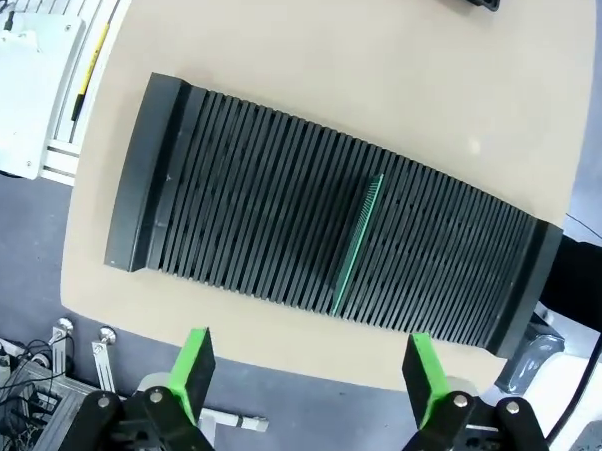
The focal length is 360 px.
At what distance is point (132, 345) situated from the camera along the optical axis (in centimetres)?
127.5

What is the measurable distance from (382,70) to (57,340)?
1471 mm

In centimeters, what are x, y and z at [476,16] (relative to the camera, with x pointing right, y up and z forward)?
(21.0, 25.4, 34.3)

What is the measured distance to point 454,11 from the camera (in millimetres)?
339

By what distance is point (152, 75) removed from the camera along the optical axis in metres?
0.272

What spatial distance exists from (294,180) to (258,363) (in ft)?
0.687

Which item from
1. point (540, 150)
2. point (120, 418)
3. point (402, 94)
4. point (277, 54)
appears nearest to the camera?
point (120, 418)

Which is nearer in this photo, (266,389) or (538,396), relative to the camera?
(538,396)

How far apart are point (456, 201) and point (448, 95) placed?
4.70 inches

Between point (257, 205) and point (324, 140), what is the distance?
87mm

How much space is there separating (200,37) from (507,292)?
1.484ft

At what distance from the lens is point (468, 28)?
34.5cm

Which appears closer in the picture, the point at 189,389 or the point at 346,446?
the point at 189,389

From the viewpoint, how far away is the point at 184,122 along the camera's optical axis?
0.307m

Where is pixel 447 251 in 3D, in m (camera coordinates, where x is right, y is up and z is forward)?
(0.159, -0.028, 0.367)

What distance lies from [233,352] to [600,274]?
3.118ft

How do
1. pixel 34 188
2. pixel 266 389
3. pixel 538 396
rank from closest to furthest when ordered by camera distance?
pixel 538 396 → pixel 34 188 → pixel 266 389

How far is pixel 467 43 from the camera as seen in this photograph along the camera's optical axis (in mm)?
349

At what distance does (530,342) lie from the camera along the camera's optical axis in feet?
3.435

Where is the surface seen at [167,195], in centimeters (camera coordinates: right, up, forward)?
(-12.3, 2.8, 31.6)

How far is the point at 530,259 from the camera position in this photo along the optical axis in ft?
1.220

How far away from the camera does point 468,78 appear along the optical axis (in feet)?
1.172

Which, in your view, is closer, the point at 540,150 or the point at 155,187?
the point at 155,187
